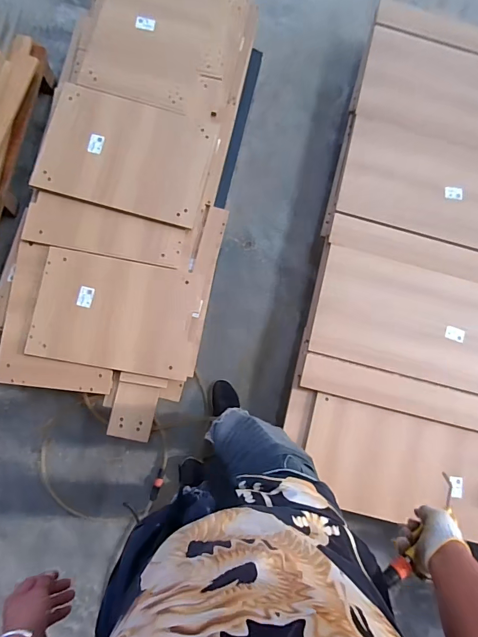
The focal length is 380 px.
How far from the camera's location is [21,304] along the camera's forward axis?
111.1 centimetres

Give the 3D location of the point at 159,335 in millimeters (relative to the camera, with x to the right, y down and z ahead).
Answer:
(-237, 53, 1138)

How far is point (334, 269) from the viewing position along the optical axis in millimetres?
1222

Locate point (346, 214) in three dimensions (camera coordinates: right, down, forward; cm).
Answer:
(34.3, -33.1, 126.0)

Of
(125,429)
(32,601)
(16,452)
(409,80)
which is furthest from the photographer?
(409,80)

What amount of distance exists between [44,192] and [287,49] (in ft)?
3.522

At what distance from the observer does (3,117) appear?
1237mm

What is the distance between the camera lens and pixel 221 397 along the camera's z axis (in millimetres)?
1304

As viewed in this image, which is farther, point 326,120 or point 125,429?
point 326,120

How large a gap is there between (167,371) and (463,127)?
4.295 feet

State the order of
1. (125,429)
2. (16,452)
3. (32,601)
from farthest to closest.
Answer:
(16,452)
(125,429)
(32,601)

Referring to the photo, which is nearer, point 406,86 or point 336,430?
point 336,430

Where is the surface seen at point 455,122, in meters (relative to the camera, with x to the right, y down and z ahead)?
(0.751, -0.674, 1.388)

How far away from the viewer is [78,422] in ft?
4.069

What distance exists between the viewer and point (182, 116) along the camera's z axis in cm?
123.4

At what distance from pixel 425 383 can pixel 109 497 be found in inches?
42.75

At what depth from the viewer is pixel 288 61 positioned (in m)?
1.511

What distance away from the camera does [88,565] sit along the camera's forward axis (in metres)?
1.187

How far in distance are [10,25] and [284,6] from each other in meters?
1.021

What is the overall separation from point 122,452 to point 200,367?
383 millimetres

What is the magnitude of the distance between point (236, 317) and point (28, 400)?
2.425 ft

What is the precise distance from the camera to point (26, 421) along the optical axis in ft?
4.010

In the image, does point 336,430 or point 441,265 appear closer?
point 336,430
